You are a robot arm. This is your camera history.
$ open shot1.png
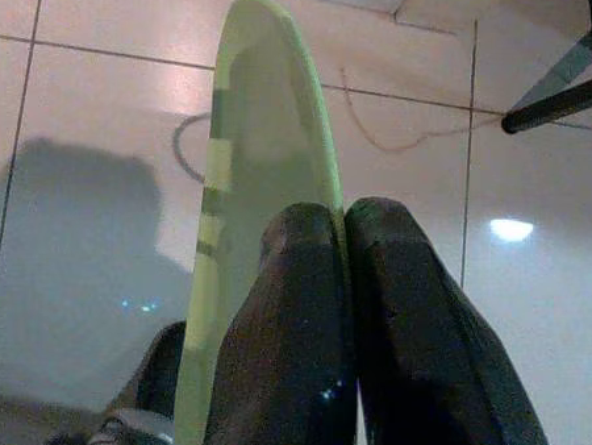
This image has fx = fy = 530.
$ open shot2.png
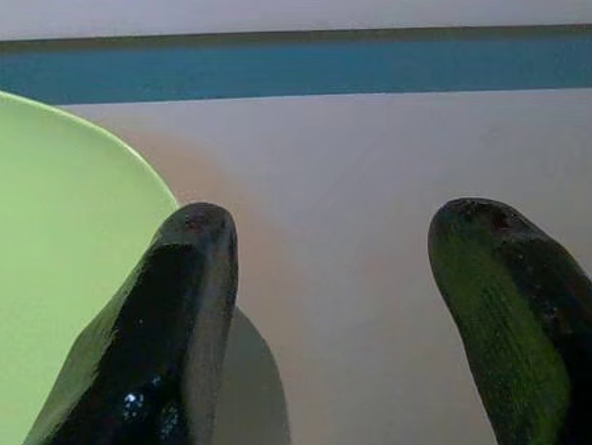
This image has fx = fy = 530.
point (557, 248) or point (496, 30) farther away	Point (496, 30).
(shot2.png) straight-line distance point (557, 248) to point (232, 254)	5.4 cm.
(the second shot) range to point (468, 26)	24.4 cm.
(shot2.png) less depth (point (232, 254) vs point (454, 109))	Point (232, 254).
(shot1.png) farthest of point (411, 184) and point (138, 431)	Point (411, 184).
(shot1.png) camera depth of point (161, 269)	61.0 cm.
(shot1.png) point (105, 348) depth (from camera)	61.0 cm.
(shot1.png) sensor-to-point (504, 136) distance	69.1 cm.
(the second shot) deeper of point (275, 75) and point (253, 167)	Point (253, 167).
